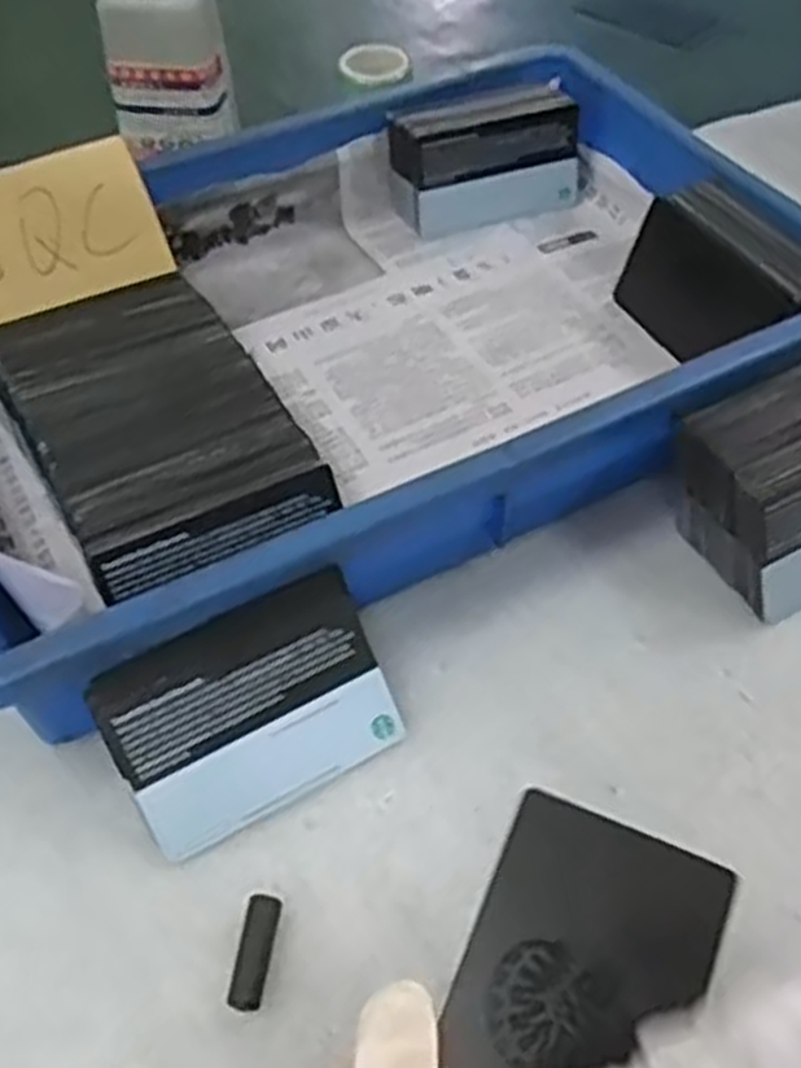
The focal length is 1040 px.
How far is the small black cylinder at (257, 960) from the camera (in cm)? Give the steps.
Edge pixels: (266, 893), (240, 1011)
Actual span ≈ 3.5 cm
Span in pixels = sqrt((266 - 240)^2 + (1011 - 893)^2) = 121 px
Distance from the camera = focal length * actual span / span in pixels = 1040 * 3.5 / 121 = 30.1 cm
